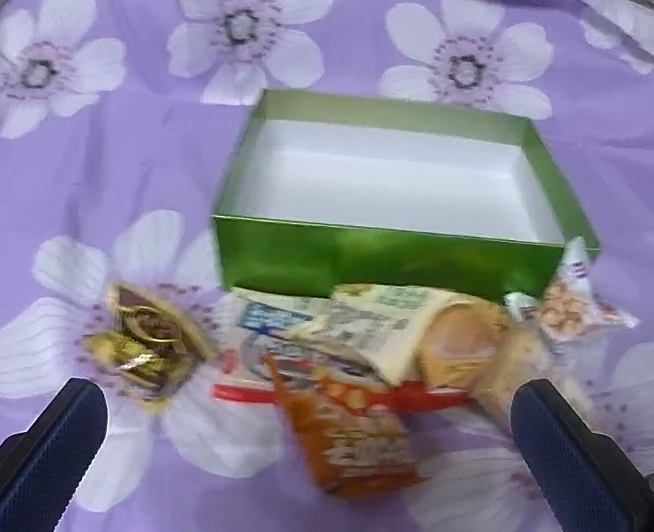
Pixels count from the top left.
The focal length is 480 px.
> When you look at this picture and think about how far things are from the camera, which would you say is nearer, the surface at 357,145 or the surface at 9,392?
surface at 9,392
> When you look at this picture and think about how far things are from the camera, which would you say is nearer, the surface at 170,464 or the surface at 207,163?
surface at 170,464
> When you look at this picture and think about how far things are from the camera, which would you say is nearer, the surface at 614,36 or the surface at 434,455?
surface at 434,455
> How far from the camera would you say the surface at 621,138 is in millimetres? Leave out the unit.
537
> Q: distance between the surface at 357,145 and the surface at 207,163 in millimetres? Leave out the unit.
151
